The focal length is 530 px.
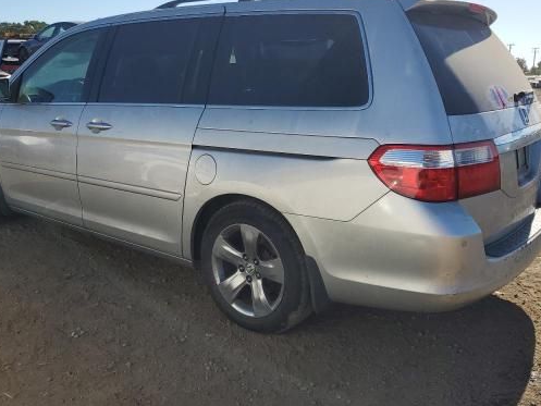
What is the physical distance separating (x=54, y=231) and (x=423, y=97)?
11.9ft

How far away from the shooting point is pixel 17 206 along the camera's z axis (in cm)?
453

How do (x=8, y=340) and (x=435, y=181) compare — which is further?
(x=8, y=340)

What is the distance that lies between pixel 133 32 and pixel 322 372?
101 inches

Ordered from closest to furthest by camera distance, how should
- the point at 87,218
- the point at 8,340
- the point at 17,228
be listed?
the point at 8,340
the point at 87,218
the point at 17,228

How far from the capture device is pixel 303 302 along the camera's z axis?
2.90 metres

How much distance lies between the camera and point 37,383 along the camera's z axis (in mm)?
2703

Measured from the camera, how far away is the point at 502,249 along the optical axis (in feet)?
8.85

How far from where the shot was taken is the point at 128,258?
4226 mm

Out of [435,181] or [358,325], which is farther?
[358,325]

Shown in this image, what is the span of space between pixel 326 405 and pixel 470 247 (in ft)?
3.30

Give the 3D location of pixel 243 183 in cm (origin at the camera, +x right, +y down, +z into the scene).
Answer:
(-15, -11, 287)

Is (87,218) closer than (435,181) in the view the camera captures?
No

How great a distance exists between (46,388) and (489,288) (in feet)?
7.27

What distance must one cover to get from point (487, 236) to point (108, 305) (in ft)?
7.71

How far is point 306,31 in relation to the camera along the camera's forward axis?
9.37 feet

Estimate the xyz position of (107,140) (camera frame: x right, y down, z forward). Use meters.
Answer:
(-1.10, -0.42, 3.56)

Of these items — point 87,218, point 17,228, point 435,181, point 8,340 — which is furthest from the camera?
point 17,228

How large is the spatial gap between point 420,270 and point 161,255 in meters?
1.73

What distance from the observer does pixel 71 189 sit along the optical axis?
3.91 meters

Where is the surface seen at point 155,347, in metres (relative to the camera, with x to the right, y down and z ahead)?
(-0.65, 0.81, 3.04)

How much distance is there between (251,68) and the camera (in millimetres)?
3053

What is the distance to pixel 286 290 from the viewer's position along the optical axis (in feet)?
9.52
